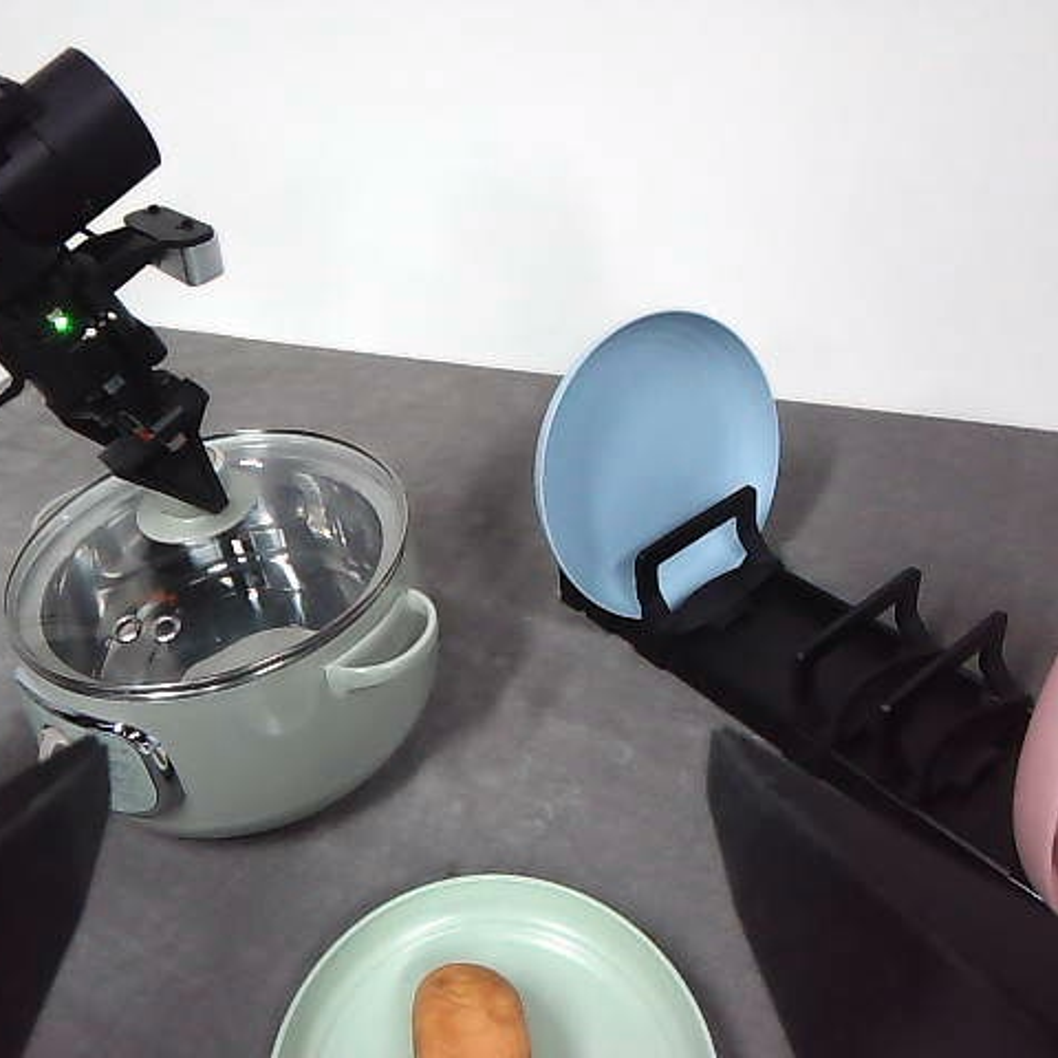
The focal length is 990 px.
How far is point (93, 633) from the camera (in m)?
0.617
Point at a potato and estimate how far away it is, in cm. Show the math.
Location: (470, 1019)
Opposite edges: (413, 1010), (523, 1010)
Span in the image = 523 - 413 = 110 px
Real span ≈ 4.9 cm
Distance = focal length · real span / span in the image = 990 · 4.9 / 110 = 44.1 cm
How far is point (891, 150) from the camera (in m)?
0.729
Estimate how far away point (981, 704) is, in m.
0.560
